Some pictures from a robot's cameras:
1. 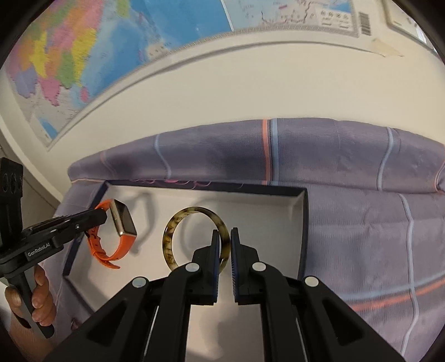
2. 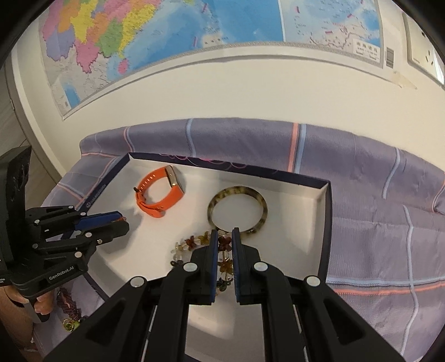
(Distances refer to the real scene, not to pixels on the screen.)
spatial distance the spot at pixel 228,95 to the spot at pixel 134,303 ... 9.9 inches.
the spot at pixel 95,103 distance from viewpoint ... 11.9 inches.
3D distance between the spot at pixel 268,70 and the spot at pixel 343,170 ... 6.7 inches.
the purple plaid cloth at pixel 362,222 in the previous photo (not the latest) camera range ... 4.8 inches.
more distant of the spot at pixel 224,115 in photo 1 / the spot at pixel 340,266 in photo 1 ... The spot at pixel 224,115 in photo 1.
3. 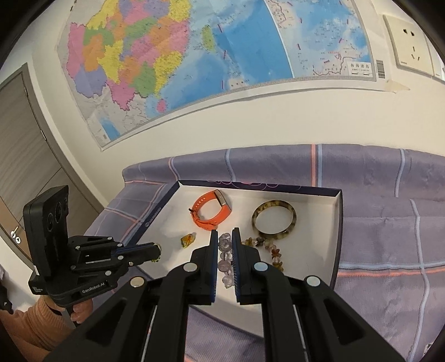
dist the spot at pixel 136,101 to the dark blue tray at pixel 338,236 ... 18.9 inches.
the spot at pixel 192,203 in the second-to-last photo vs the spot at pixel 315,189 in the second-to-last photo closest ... The spot at pixel 315,189 in the second-to-last photo.
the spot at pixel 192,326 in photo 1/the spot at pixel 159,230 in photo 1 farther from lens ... The spot at pixel 159,230 in photo 1.
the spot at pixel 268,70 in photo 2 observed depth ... 6.7 inches.
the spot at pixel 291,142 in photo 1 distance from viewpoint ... 7.2 inches.
